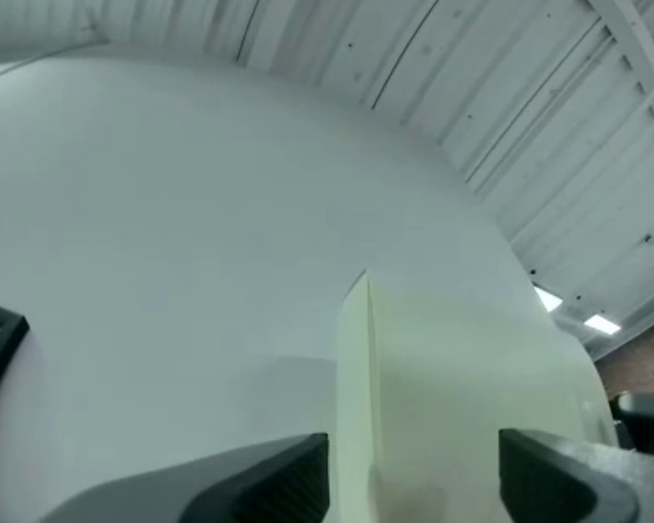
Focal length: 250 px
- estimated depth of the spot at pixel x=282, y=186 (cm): 42.5
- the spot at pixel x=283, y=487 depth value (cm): 7.0
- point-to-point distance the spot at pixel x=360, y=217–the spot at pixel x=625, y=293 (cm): 427.6
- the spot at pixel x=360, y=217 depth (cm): 43.2
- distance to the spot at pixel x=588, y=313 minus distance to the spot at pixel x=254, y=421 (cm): 205.8
